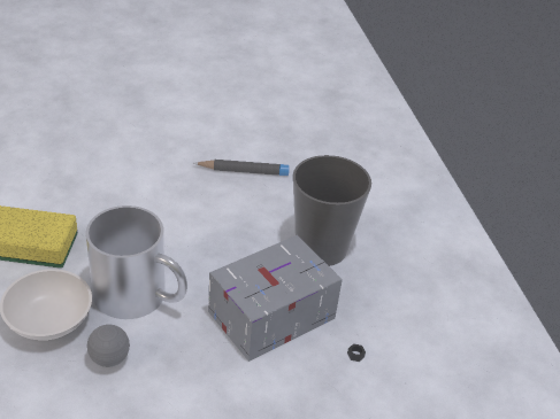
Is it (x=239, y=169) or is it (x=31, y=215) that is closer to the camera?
(x=31, y=215)

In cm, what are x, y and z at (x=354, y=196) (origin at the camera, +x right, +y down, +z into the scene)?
(8.6, -1.5, 93.7)

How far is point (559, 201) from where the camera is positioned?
85.62 inches

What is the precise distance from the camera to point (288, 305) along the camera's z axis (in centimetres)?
81.0

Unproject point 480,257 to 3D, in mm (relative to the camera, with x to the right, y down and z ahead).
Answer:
(239, 58, 977)

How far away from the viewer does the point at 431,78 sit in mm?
2608

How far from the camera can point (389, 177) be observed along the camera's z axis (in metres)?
1.082

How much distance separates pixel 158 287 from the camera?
0.855m

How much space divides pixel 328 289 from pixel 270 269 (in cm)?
6.4

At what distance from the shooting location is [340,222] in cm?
88.8

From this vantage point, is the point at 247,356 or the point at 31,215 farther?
the point at 31,215

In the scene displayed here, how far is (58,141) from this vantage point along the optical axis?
1.087m

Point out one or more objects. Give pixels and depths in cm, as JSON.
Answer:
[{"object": "bowl", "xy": [46, 304], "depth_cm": 85.8}, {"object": "box", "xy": [273, 296], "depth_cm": 81.5}, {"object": "sponge", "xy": [28, 237], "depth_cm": 89.9}, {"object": "cup", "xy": [328, 218], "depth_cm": 88.1}]

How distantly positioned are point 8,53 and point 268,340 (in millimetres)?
711

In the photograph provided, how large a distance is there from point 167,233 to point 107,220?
0.120 meters

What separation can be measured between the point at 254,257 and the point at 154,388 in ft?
0.565

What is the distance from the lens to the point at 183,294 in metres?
0.834
